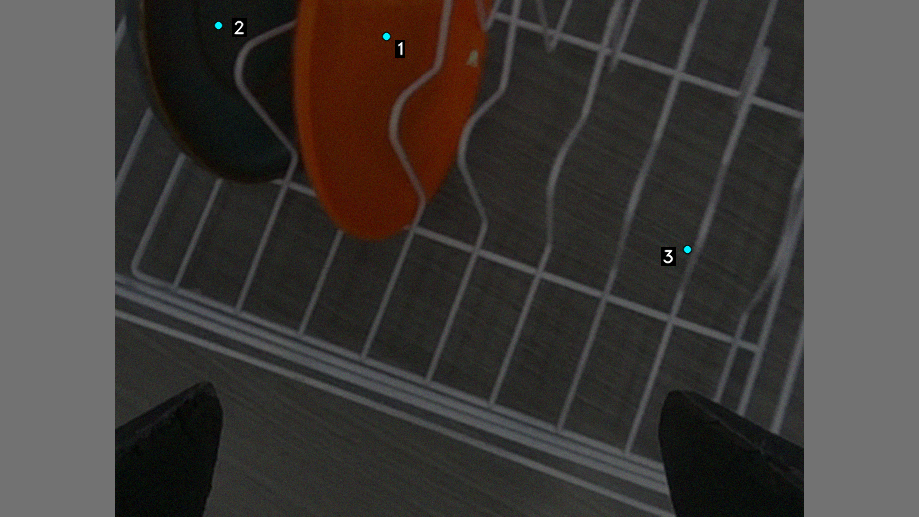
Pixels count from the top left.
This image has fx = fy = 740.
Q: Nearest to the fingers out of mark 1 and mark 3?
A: mark 1
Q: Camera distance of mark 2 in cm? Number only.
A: 27.4
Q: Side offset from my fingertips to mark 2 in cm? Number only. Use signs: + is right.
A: -8.8
